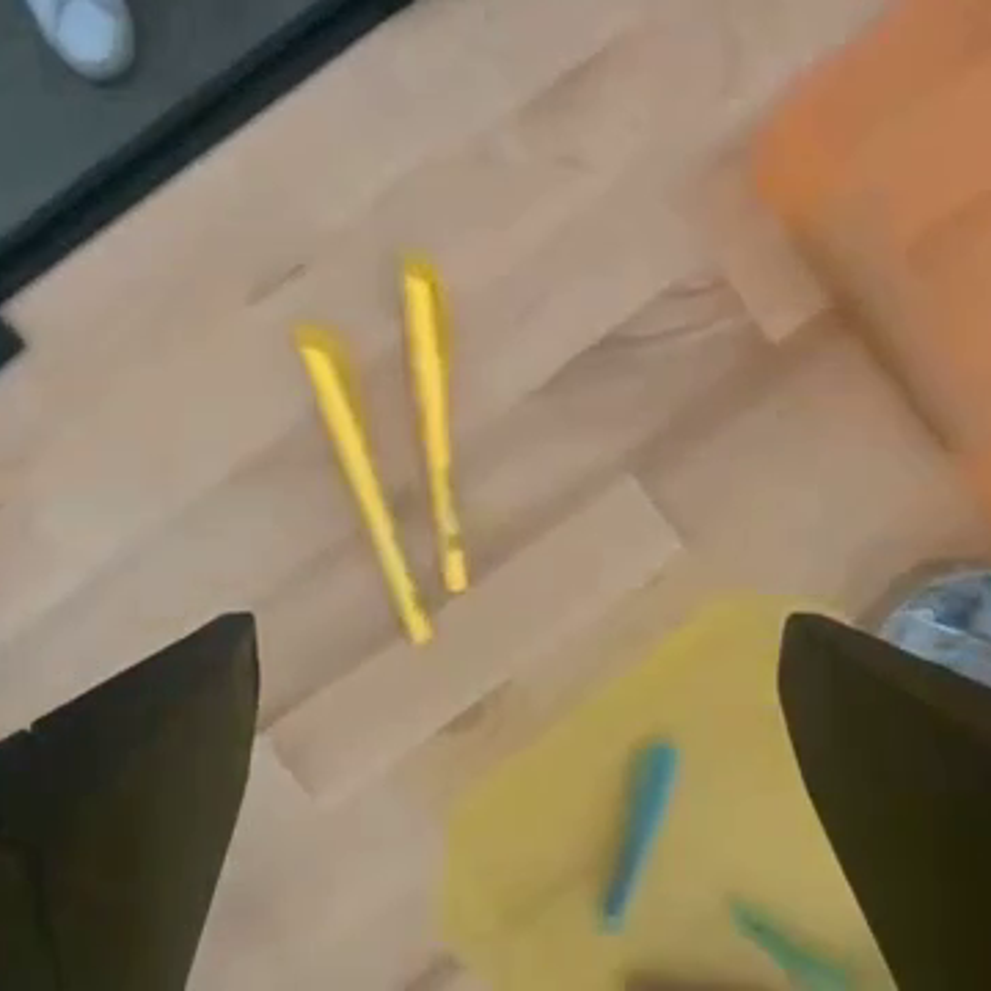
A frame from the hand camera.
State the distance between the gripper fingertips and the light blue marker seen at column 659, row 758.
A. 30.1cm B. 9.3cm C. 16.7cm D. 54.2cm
A
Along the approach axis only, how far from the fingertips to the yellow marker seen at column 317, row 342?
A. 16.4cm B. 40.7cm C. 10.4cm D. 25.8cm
D
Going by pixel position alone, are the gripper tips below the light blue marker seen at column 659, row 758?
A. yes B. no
B
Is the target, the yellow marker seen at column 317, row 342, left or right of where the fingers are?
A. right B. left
B
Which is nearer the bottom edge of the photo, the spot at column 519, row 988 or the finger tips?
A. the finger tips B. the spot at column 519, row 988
B
